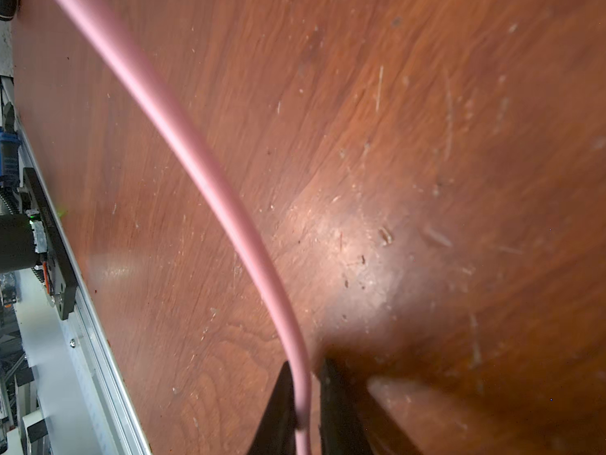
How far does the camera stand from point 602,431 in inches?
2.19

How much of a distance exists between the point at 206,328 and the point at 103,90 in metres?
0.177

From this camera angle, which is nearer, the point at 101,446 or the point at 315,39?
the point at 315,39

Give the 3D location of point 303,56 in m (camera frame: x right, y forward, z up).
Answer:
(0.000, 0.088, 0.052)

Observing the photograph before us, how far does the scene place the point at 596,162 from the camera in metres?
0.051

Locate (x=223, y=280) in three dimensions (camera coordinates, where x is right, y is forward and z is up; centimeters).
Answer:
(-3.8, 13.2, -2.3)

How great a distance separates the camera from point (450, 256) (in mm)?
69

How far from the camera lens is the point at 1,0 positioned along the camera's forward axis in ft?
1.021

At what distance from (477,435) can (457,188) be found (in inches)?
2.30

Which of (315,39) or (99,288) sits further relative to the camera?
(99,288)

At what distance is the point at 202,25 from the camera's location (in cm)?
11.8

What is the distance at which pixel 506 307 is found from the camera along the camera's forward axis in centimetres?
6.3

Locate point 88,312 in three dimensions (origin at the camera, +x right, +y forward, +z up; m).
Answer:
(-0.223, 0.292, -0.083)

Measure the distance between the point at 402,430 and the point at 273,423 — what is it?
4.2 cm

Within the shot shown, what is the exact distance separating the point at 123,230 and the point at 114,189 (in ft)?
0.099

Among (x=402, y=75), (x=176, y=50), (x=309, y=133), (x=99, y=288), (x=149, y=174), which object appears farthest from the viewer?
(x=99, y=288)

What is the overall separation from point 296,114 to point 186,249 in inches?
3.81

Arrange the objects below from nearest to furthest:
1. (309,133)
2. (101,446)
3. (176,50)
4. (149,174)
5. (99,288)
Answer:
(309,133) < (176,50) < (149,174) < (99,288) < (101,446)

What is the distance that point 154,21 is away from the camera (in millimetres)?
142

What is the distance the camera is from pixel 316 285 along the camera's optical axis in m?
0.097

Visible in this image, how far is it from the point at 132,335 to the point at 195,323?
10.3 centimetres

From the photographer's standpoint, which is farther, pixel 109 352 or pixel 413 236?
pixel 109 352

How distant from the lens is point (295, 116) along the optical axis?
0.093 m
